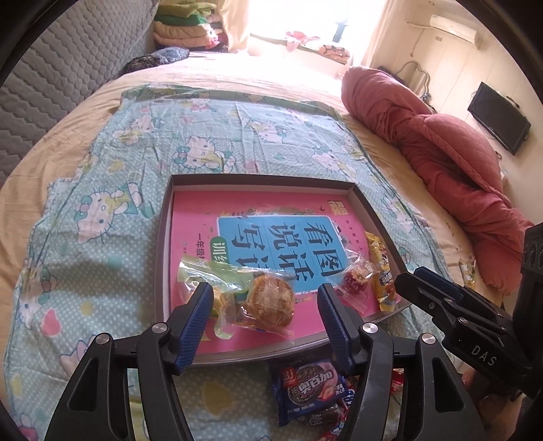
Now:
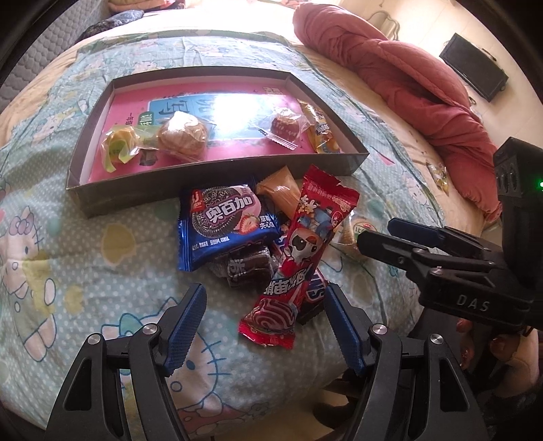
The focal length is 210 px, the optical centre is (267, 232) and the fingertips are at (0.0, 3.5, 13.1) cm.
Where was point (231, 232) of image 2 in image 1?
[316, 399]
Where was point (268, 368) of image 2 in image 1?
out of view
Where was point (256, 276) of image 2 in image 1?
[327, 423]
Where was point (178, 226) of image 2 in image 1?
[274, 392]
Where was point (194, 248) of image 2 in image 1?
[289, 412]
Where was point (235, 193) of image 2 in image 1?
[320, 369]
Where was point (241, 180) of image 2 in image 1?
[324, 355]
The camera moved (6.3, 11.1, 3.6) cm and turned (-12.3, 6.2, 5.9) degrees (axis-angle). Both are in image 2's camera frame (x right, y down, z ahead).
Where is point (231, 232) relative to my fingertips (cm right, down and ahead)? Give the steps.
Match in image 1: (316, 399)
Lens distortion: too large to triangulate
Estimated depth ~ 13.5 cm
Right of the camera = (x - centre x) * depth / focal length = (231 - 267) * 13.5 / 210 = -2.3 cm
Down from the camera = (y - centre y) * depth / focal length = (232 - 232) * 13.5 / 210 = 0.0 cm
From the fingertips = (right, down, depth) - fingertips = (-2.3, 0.0, 13.5) - (0.0, 3.5, 13.1) = (-2.3, -3.5, 0.4) cm
Between the fingers? no
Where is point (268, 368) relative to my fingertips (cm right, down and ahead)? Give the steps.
Match in image 1: out of view, so can't triangulate
Estimated depth ~ 11.8 cm
Right of the camera ~ 0.1 cm
Down from the camera ~ 9.0 cm
From the fingertips = (right, down, depth) - fingertips = (0.1, 9.0, 11.8) - (0.0, 3.5, 13.1) = (0.1, 5.5, -1.3) cm
Between the fingers? no
